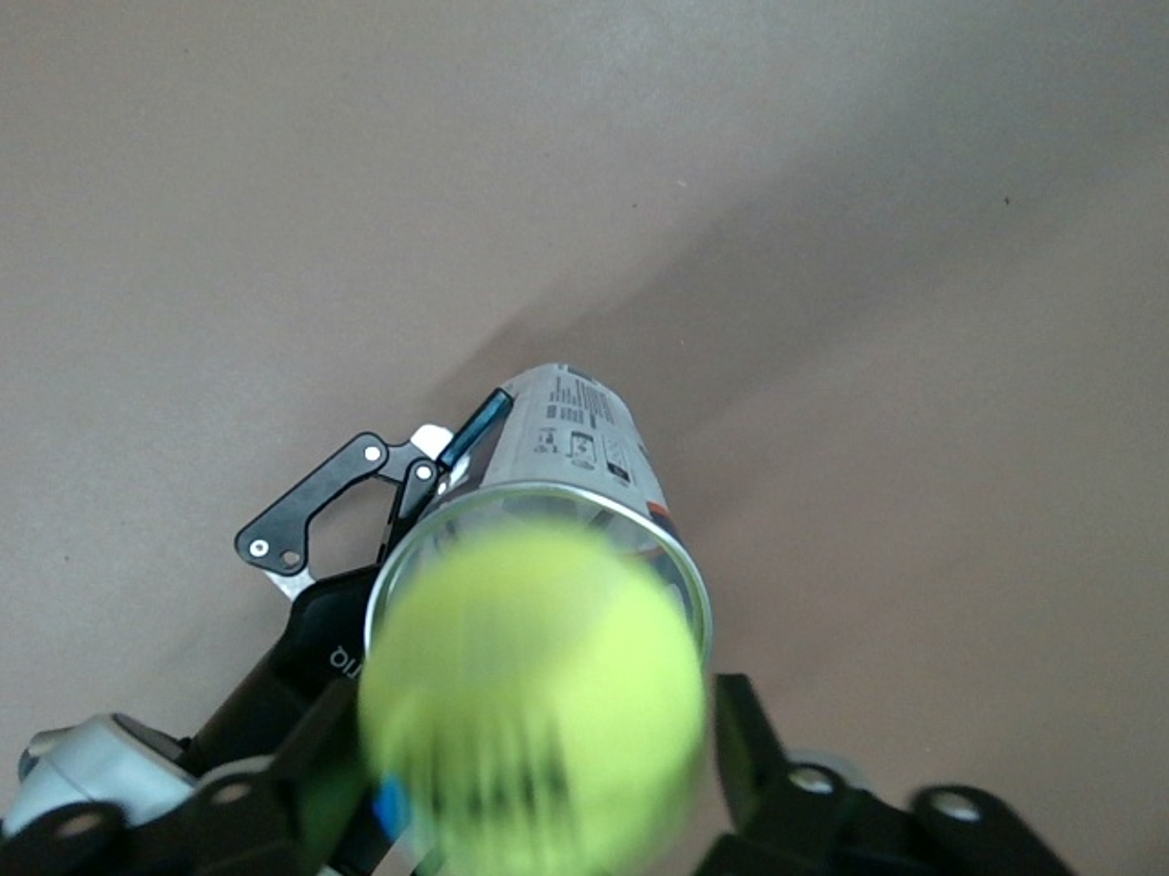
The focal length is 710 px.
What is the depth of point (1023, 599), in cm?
40.1
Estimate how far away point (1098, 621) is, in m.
0.409
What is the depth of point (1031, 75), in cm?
32.3
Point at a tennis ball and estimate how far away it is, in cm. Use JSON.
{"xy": [534, 694], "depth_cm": 11.1}
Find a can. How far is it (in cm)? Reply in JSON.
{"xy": [567, 457], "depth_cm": 16.6}
